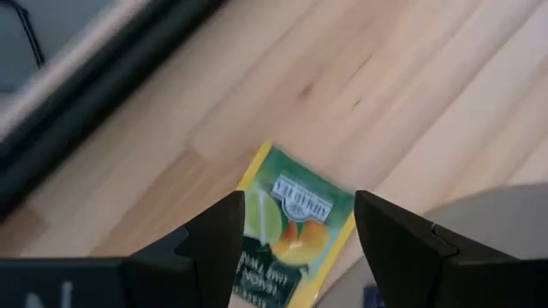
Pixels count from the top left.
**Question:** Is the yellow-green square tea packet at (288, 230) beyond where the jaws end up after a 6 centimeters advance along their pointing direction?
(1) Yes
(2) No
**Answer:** (2)

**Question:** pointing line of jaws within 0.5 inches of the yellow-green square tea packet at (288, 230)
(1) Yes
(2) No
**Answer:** (2)

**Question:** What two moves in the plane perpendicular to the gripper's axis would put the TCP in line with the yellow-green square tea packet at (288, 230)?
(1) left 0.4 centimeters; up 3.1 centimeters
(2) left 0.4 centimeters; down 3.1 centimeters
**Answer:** (2)

